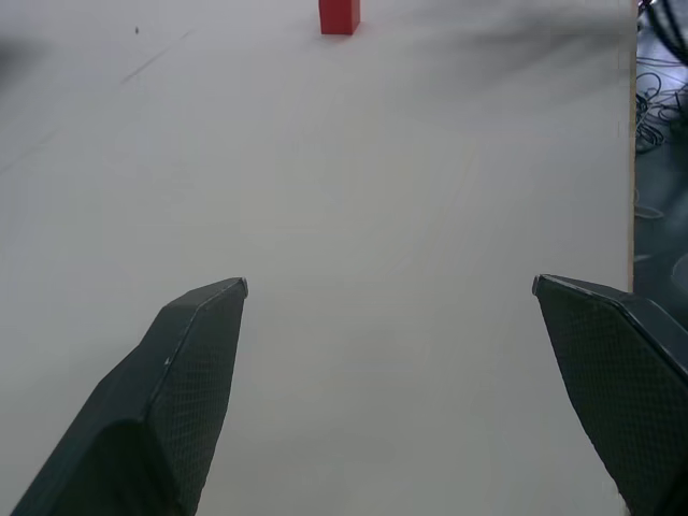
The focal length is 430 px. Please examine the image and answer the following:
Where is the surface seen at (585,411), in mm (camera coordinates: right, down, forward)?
(48, 30, 83)

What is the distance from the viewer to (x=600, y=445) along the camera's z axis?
77 millimetres

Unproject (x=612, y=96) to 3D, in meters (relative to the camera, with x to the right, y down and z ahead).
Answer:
(0.188, -0.115, 0.293)

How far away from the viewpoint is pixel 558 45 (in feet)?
1.10

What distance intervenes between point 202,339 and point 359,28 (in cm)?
37.3

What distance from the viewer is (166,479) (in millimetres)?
61

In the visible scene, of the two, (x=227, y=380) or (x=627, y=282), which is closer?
(x=227, y=380)

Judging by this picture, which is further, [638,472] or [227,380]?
[227,380]

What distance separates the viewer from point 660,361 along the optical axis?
0.205 ft

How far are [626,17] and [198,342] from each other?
1.461 ft

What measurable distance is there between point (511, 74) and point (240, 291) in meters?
0.30

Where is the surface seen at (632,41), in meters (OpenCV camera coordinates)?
(0.230, -0.175, 0.334)

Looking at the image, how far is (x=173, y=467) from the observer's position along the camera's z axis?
0.200ft

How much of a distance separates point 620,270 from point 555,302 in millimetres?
139

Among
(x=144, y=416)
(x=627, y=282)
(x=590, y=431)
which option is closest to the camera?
(x=144, y=416)

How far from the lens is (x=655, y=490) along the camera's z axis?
6.3 centimetres

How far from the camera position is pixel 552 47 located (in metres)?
0.33

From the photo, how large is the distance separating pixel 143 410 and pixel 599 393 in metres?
0.08

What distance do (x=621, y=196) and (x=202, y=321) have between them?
0.805 feet

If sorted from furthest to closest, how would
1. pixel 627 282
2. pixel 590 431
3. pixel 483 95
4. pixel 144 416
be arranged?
pixel 483 95 > pixel 627 282 > pixel 590 431 > pixel 144 416

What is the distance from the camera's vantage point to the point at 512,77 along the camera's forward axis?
311mm

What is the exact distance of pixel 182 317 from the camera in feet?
0.23

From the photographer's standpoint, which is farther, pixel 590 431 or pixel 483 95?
pixel 483 95
